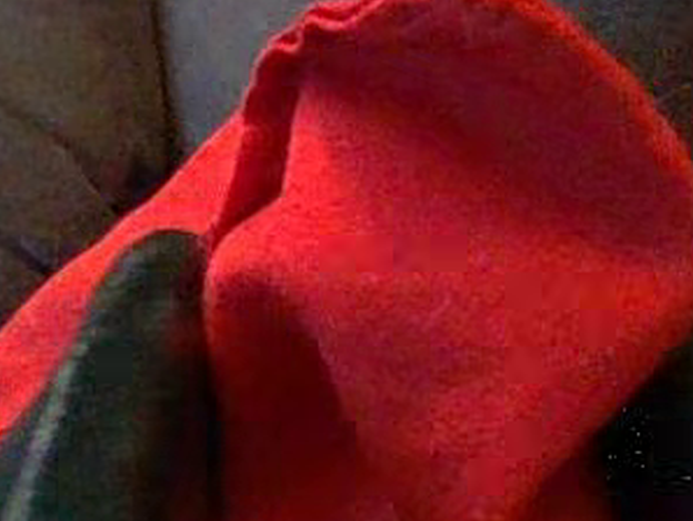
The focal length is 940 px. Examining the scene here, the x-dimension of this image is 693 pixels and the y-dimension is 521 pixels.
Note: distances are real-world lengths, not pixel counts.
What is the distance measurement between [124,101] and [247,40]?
44 millimetres

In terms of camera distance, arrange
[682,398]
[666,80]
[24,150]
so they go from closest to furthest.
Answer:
[682,398] → [666,80] → [24,150]

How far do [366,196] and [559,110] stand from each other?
0.016 m

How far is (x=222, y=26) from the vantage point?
22.3 centimetres

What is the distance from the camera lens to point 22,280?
0.731 ft

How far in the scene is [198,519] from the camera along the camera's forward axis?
0.232 feet

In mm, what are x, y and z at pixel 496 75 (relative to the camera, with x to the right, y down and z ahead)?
(10, -13, 65)

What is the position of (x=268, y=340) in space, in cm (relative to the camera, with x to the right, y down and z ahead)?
(-0.6, 0.6, 7.6)

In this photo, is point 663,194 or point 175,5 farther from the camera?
point 175,5

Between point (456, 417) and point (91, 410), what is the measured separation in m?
0.026

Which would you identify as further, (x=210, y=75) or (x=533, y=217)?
(x=210, y=75)

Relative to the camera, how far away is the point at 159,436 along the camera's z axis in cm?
6.5

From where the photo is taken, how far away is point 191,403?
72 mm

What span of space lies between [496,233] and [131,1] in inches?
8.16

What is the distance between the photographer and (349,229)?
0.233 ft

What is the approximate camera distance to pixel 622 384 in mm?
63

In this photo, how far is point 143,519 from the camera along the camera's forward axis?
61 millimetres

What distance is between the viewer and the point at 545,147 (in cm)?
6.5

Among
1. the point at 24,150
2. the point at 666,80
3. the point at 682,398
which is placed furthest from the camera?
the point at 24,150

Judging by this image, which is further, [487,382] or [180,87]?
[180,87]

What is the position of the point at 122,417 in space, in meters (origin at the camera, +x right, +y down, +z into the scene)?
(-0.016, 0.011, 0.066)

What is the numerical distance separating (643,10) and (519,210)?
0.095 metres
